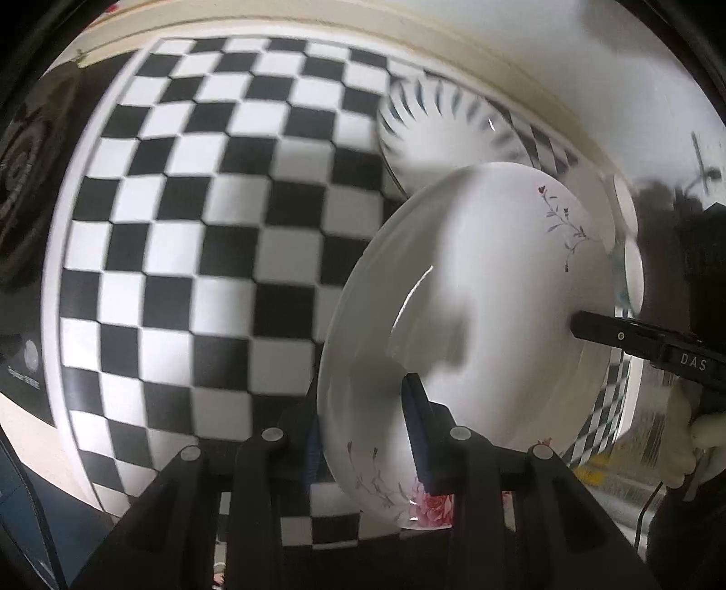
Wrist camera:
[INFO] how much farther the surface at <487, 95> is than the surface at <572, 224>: 4.4 inches
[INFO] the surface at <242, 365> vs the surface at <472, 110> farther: The surface at <472, 110>
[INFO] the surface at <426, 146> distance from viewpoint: 7.5 inches
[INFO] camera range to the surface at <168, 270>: 5.4 inches
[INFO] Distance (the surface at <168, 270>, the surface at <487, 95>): 13.5 inches
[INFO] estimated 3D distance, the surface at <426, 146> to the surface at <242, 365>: 8.2 inches
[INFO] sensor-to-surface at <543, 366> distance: 5.4 inches
